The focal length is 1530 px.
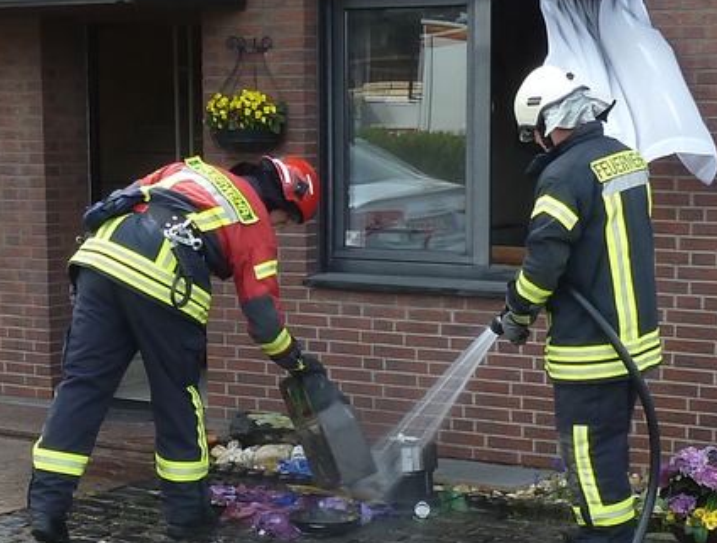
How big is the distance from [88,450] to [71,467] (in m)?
0.11

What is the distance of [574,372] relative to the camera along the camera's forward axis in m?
6.14

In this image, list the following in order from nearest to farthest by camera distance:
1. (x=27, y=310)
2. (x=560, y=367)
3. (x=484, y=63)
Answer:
(x=560, y=367) → (x=484, y=63) → (x=27, y=310)

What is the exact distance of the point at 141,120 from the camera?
10029mm

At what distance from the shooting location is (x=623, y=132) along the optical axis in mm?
7107

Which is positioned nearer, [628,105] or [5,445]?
[628,105]

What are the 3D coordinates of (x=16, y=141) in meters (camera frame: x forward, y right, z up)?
(9.10, -2.06, 0.79)

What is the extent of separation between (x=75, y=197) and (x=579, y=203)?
4127 mm

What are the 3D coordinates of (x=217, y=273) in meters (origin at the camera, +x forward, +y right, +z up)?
(6.55, -0.61, -0.01)

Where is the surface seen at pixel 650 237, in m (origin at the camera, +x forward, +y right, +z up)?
(6.24, 1.17, 0.14)

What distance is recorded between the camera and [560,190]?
607 cm

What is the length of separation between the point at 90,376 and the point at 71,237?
9.54ft

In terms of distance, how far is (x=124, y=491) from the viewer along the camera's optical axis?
7.57m

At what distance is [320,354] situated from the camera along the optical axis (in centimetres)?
824

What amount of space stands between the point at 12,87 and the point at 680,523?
483cm

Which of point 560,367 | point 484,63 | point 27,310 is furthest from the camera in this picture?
point 27,310

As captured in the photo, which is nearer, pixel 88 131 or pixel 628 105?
pixel 628 105

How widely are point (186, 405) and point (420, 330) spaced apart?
179 cm

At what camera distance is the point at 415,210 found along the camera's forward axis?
27.1ft

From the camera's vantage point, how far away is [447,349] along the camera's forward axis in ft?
25.9

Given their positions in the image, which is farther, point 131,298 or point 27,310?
point 27,310

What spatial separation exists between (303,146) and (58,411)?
7.53 feet

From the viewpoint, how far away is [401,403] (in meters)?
8.06
